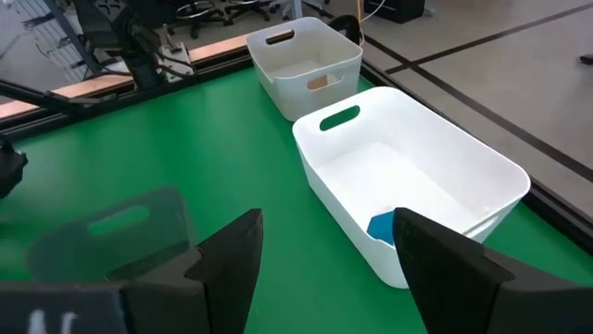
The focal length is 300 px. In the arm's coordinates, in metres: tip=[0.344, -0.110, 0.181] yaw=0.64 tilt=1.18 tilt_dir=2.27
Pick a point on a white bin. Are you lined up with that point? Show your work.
White bin: at (416, 176)
Going straight down, the gripper lands: below the image
Error right in the image ≈ 0.104 m
Error up in the image ≈ 0.181 m
Image right, in the arm's axes = (cos(yaw), sin(yaw)) = (cos(0.64), sin(0.64)) = (0.802, 0.597)
Image up, in the arm's axes = (-sin(yaw), cos(yaw)) = (-0.597, 0.802)
Move = error right × image right + error up × image up = 0.104 × (0.802, 0.597) + 0.181 × (-0.597, 0.802) = (-0.025, 0.207) m
Goal = tip + move = (0.344, -0.110) + (-0.025, 0.207) = (0.319, 0.097) m
Distance to move = √((-0.025)² + 0.207²) = 0.209 m
Lined up (within 0.02 m)? 0.209 ≥ 0.02, so no
